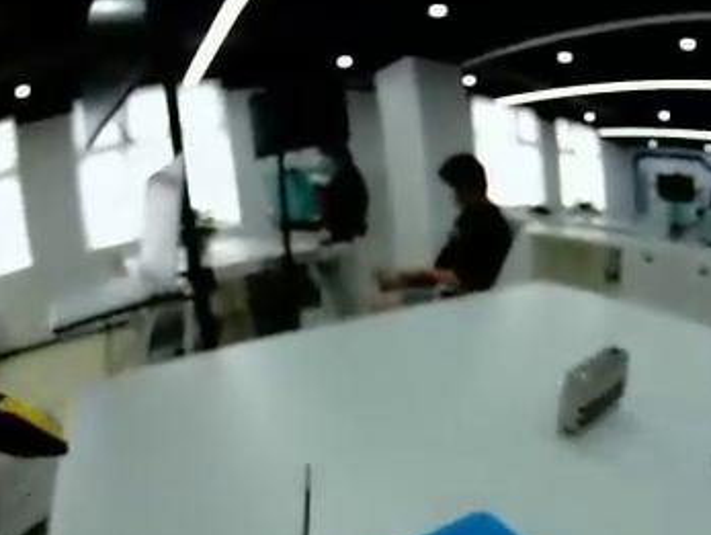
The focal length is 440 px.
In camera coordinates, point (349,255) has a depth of 2.39 m.
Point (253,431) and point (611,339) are 0.62 m apart.
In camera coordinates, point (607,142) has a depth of 6.10 m.
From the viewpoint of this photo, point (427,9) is 3.22 m away.
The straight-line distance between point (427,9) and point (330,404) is 3.69 m.
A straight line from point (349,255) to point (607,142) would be 5.98 m long.
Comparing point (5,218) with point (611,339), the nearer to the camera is point (611,339).
